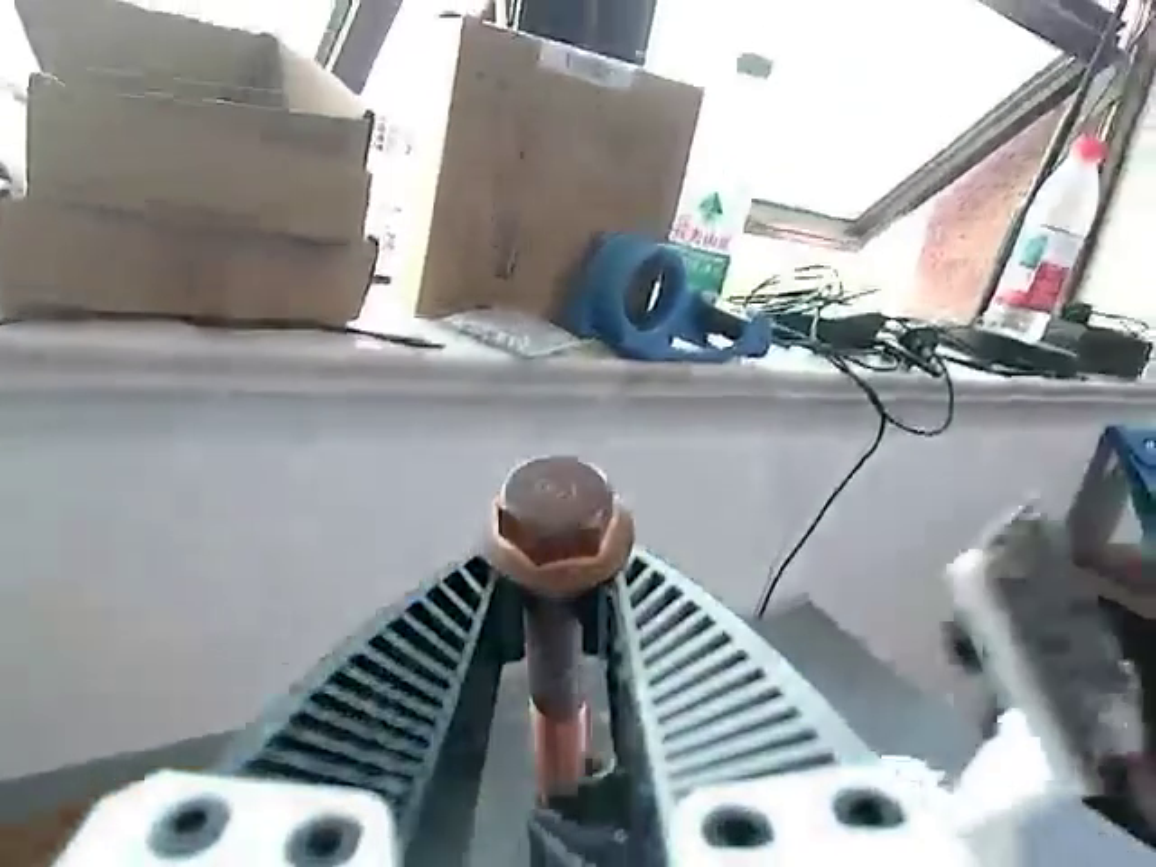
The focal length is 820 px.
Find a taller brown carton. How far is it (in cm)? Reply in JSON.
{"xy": [551, 145], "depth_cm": 53.4}
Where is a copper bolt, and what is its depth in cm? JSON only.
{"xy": [560, 531], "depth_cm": 11.3}
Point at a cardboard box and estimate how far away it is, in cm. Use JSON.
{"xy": [69, 257], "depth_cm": 33.6}
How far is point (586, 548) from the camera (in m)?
0.114
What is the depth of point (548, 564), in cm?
11.5
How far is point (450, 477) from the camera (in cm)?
53.1
